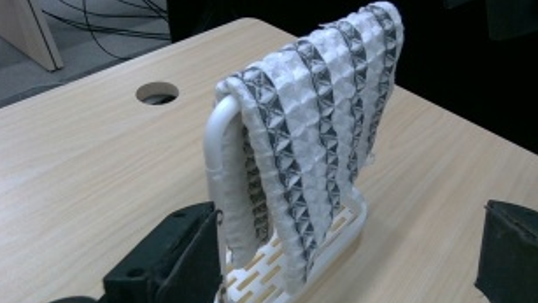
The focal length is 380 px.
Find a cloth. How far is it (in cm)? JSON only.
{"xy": [311, 93], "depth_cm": 17.2}
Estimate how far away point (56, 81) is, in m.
1.45
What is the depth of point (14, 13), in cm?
139.8
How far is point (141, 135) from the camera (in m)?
0.41
